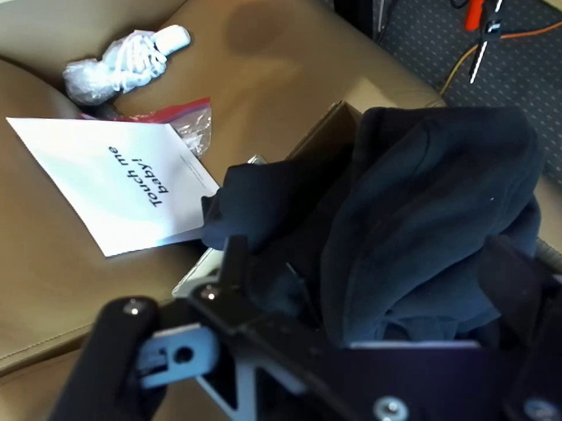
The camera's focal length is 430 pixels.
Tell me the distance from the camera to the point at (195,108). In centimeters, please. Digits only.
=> 81.9
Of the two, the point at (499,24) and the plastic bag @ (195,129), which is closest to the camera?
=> plastic bag @ (195,129)
